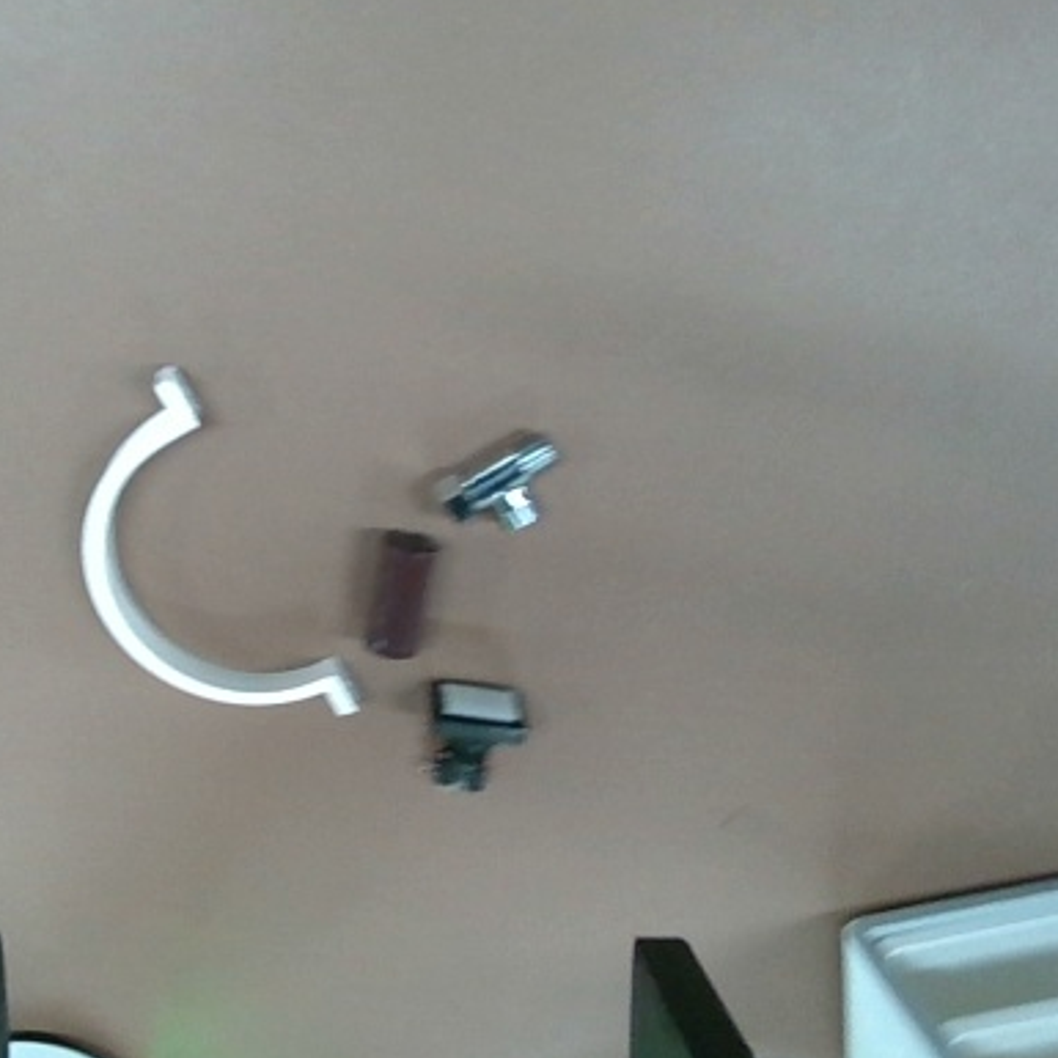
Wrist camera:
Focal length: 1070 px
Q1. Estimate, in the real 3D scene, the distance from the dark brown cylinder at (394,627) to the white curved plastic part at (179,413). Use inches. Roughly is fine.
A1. Around 6 inches, point to point.

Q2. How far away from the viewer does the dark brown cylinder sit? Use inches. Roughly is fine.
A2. Somewhere near 21 inches.

